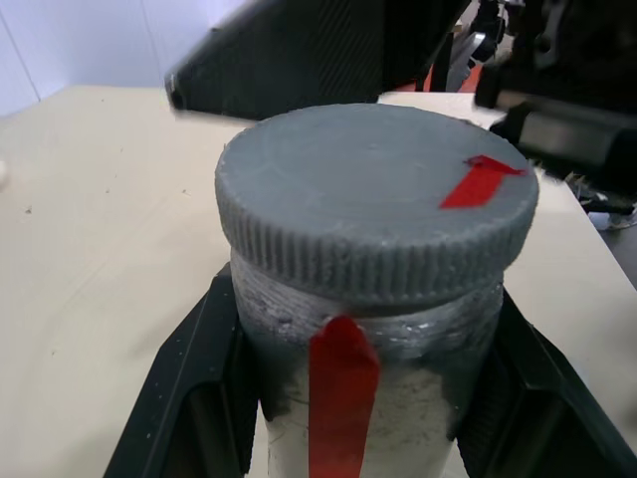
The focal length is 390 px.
Prompt: Range to pixel (499, 340)? [cm] Digits only.
Response: 6

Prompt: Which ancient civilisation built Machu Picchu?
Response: The Inca

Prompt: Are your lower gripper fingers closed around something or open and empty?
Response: They appear closed around a container.

Prompt: From where the camera sits, does pixel (567, 90) lie nearer than pixel (546, 351)? (yes/no)
Response: No

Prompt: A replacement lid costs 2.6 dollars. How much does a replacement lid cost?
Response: 2.6 dollars

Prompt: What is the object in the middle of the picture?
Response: It is a container with a ridged grey screw-on lid and red tape on it.

Prompt: How far does the jar seen at (398, 398) sit from pixel (440, 129)? [cm] Digits only.
Response: 5

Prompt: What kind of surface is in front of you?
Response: A pale, cream-coloured tabletop.

Prompt: Which of pixel (540, 73) or the jar seen at (398, 398) is the shorter distance from the camera?
Response: jar seen at (398, 398)

